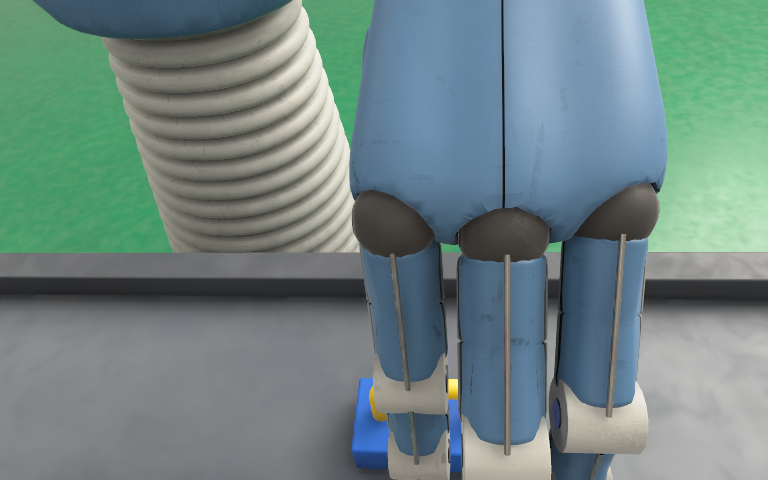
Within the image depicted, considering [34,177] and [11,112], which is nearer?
[34,177]

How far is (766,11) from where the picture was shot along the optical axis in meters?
2.54

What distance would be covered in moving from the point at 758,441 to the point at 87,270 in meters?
0.52

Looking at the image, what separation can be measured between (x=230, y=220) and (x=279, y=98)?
23.7cm

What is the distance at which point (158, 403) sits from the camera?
0.41 meters

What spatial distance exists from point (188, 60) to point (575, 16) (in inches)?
28.22

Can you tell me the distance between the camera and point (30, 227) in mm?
1927

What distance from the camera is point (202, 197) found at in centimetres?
93.7

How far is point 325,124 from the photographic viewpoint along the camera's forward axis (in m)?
0.97

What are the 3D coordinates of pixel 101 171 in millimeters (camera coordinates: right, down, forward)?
(-1077, -261, 2120)

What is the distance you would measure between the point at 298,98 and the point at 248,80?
9.4 centimetres

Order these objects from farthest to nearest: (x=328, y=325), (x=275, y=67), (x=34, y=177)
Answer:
(x=34, y=177), (x=275, y=67), (x=328, y=325)

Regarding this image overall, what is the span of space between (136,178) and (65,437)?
1.84m

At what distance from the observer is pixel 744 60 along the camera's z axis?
7.449 ft

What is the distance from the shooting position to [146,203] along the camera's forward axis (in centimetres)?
196.4

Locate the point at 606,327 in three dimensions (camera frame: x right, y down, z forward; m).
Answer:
(0.072, 0.028, 0.181)

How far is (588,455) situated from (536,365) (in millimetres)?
40

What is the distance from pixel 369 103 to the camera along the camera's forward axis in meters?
0.19

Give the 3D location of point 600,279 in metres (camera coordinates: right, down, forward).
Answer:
(0.069, 0.013, 0.178)

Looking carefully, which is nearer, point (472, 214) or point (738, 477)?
point (472, 214)

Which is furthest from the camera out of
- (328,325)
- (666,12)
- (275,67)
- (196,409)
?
(666,12)

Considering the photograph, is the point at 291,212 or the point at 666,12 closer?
the point at 291,212

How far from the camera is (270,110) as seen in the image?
0.87 meters
